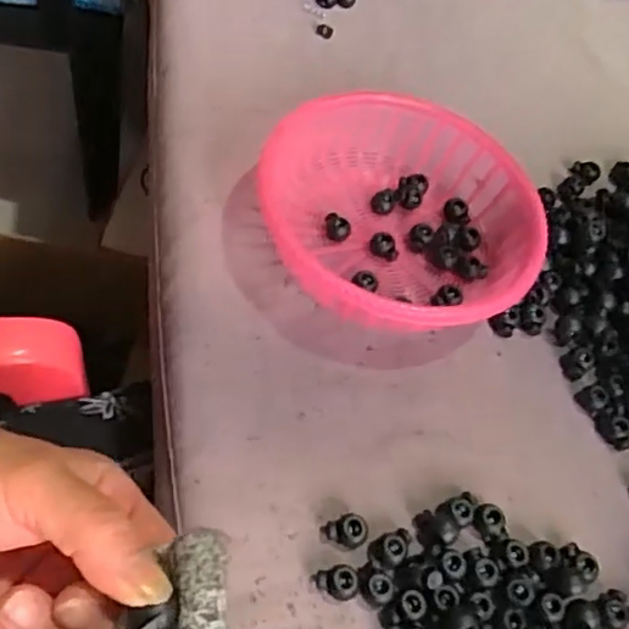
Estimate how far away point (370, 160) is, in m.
0.395
